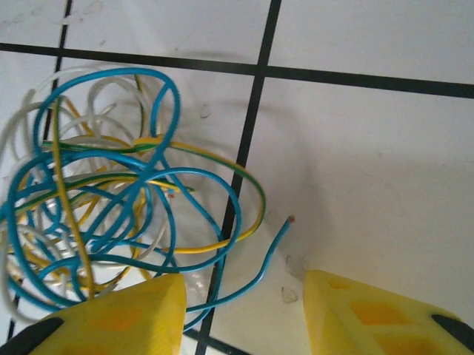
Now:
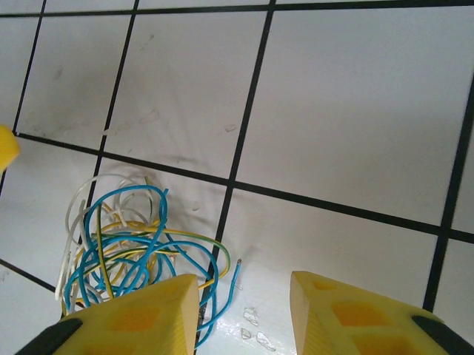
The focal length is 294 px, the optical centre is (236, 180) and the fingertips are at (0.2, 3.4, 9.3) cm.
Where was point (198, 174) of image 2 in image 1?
[209, 64]
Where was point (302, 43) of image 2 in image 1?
out of view
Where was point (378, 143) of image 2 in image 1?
out of view
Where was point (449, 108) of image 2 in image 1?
out of view
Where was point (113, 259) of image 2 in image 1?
[79, 187]
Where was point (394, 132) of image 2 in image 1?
out of view
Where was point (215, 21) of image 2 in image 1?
out of view
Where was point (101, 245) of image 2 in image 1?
[59, 161]
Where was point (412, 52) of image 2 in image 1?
out of view
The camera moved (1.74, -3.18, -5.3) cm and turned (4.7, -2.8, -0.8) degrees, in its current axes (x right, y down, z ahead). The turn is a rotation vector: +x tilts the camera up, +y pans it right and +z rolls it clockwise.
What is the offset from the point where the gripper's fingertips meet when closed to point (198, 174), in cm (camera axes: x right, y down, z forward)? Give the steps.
In image 1: (209, 64)
Lens distortion: small
Corrected for the turn = (209, 64) rotated by (-4.7, 2.8, 0.8) degrees = (225, 91)
Shift in y = 91 - 174 = -83 px
Pixels from centre = 91 - 180 = -89 px
Depth = (focal length · move down - pixels from centre · move ahead) / shift = (294 · (-3.18) - (-89) · (-5.3)) / (-83) = (-934.92 - 471.7) / (-83) = -1406.62 / (-83) = 16.9 cm
Right of the camera = (x - centre x) · depth / focal length = (198 - 236) · 16.9 / 294 = -2.2 cm
Down from the camera = (y - centre y) · depth / focal length = (174 - 180) · 16.9 / 294 = -0.3 cm
From the fingertips = (right, down, depth) - fingertips = (-2.2, -0.3, 16.9) - (0.2, 3.4, 9.3) = (-2.4, -3.7, 7.6) cm
Would closing now pinch that exact spot? no
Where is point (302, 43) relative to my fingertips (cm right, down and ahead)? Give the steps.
In image 1: out of view, so can't triangulate
Depth ≈ 15.2 cm
Right of the camera = (x - centre x) · depth / focal length = (302 - 236) · 15.2 / 294 = 3.4 cm
Down from the camera = (y - centre y) · depth / focal length = (43 - 180) · 15.2 / 294 = -7.1 cm
From the fingertips = (right, down, depth) - fingertips = (3.4, -7.1, 15.2) - (0.2, 3.4, 9.3) = (3.2, -10.5, 5.9) cm
Would closing now pinch that exact spot? no
